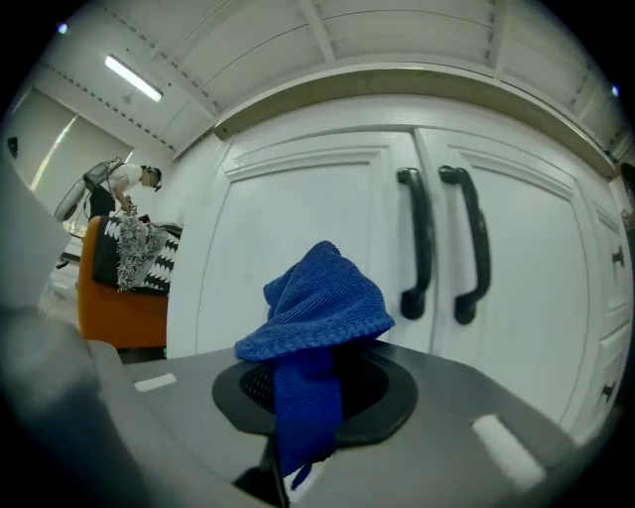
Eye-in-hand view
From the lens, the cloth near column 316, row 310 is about 80 mm away.
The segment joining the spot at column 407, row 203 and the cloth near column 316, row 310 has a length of 104 mm.
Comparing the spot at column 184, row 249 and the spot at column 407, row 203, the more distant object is the spot at column 184, row 249.
